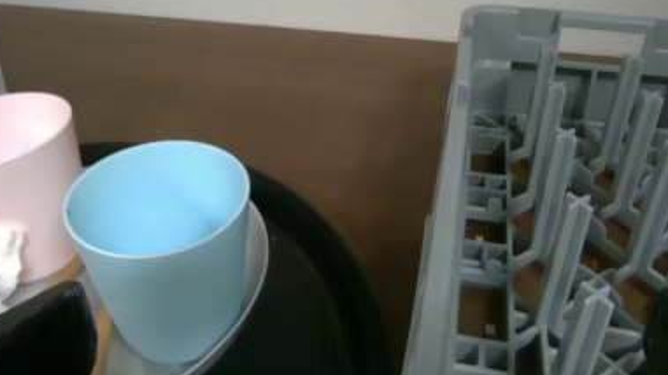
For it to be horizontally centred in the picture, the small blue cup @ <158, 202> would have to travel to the right.
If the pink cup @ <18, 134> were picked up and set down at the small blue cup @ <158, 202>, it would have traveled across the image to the right.
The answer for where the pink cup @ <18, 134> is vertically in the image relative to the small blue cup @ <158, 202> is up.
